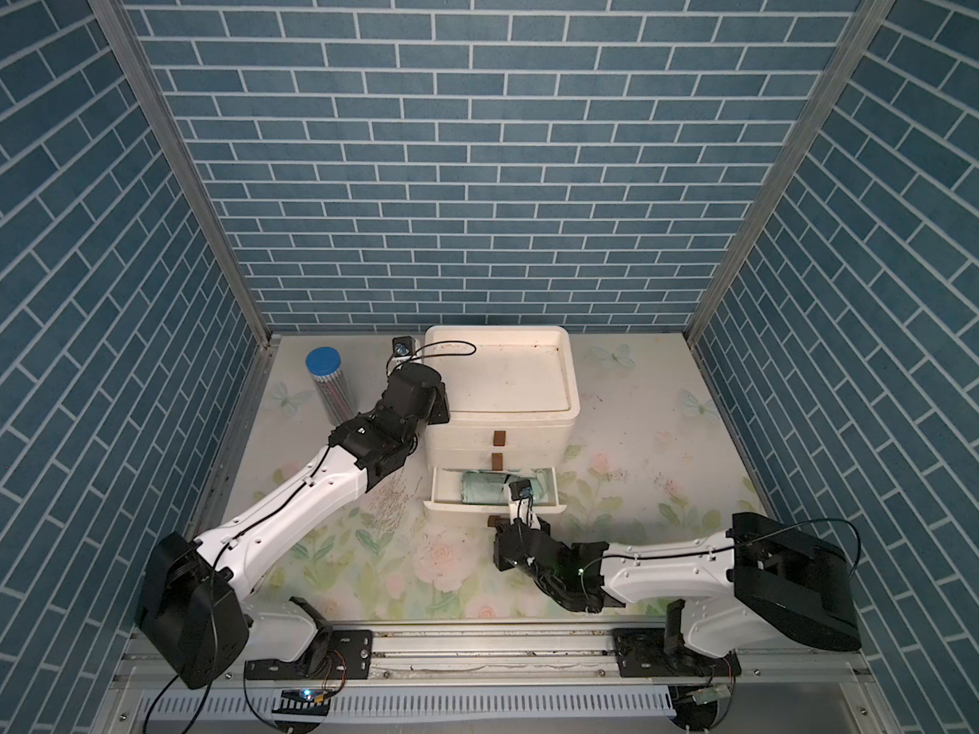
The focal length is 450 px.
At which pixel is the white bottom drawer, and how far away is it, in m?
(448, 489), 0.942 m
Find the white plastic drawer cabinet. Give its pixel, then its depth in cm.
(512, 389), 81.4 cm
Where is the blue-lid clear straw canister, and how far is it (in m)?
(324, 362), 0.903 m
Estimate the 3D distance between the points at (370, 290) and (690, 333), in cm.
88.5
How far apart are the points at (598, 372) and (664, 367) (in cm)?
18.3
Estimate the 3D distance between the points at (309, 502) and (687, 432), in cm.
90.2
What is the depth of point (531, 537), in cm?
64.0
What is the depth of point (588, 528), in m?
0.900
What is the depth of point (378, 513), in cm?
91.4
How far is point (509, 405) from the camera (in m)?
0.794
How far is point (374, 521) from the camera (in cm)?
90.3
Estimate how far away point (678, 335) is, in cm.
125.3
